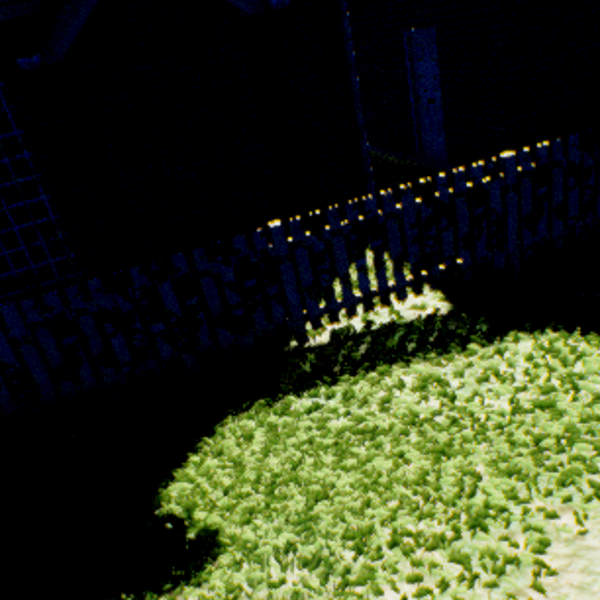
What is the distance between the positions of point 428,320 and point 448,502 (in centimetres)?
297

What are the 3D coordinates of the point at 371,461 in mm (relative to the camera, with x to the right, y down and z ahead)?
(555, 1274, 4690)

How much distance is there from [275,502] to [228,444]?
1.02 meters

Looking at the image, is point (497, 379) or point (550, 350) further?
point (550, 350)

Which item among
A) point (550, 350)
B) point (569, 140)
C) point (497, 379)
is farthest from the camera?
point (569, 140)

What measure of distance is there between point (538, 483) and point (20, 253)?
285 inches

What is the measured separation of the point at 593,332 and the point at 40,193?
6.92m

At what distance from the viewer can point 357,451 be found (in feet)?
16.0

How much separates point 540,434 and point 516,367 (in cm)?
117

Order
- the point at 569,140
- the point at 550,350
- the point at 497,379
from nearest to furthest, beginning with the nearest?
the point at 497,379 < the point at 550,350 < the point at 569,140

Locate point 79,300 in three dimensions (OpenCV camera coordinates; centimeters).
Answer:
(-209, 7, 608)

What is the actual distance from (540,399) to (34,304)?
466 centimetres

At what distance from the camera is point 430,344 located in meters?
6.46

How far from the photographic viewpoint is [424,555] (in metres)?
3.86

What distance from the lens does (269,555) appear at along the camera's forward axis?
158 inches

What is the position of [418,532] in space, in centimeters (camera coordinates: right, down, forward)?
(80, 157, 398)

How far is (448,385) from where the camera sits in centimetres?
565

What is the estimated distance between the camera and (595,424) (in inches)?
188

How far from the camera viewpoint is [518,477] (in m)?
4.30

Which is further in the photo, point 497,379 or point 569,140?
point 569,140

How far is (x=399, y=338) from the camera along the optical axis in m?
6.68

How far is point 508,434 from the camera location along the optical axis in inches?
189
